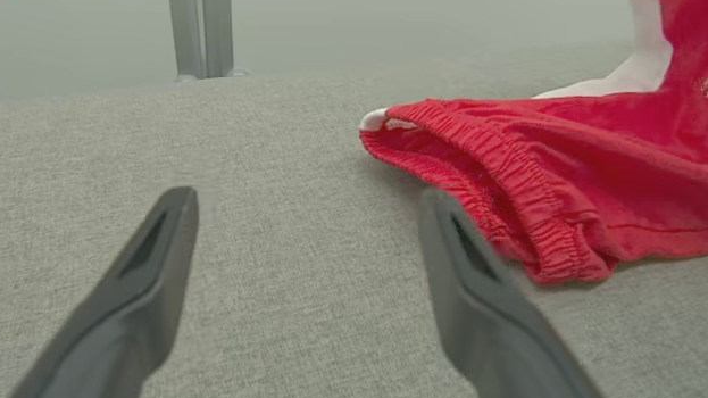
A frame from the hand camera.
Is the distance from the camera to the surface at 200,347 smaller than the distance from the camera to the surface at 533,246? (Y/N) Y
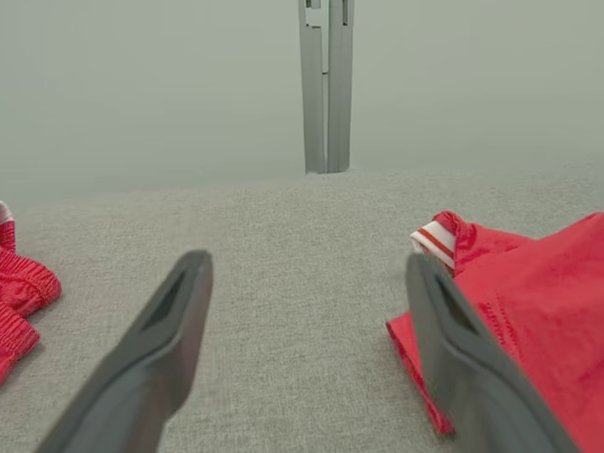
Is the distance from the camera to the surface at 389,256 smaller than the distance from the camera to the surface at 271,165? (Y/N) Y
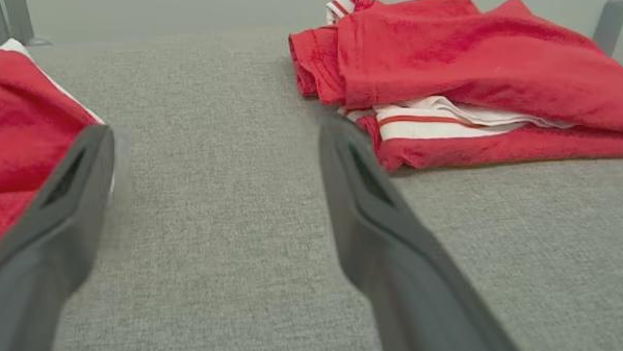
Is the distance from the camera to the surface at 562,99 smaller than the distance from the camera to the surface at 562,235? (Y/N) N
